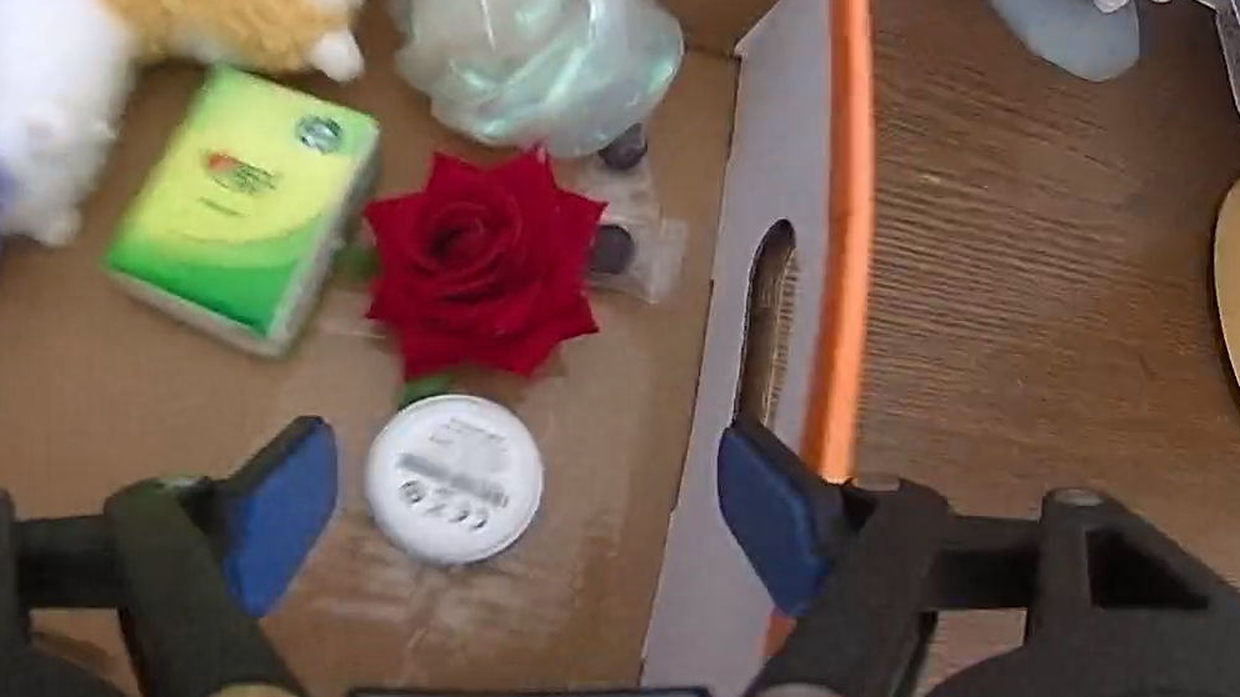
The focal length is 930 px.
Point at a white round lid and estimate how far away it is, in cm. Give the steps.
Position in the image: (454, 480)
Edges: (366, 480), (544, 480)
Apparent span = 544 - 366 = 178 px
Actual span ≈ 4.2 cm
Distance from the camera = focal length * actual span / apparent span = 930 * 4.2 / 178 = 21.9 cm
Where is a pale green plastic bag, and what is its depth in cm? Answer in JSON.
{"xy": [529, 30], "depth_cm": 22.1}
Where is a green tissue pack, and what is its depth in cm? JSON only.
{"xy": [244, 230], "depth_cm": 22.0}
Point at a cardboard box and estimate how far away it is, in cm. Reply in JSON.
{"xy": [791, 192], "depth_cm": 21.6}
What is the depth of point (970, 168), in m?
0.281
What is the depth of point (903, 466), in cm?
23.5
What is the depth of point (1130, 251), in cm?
27.5
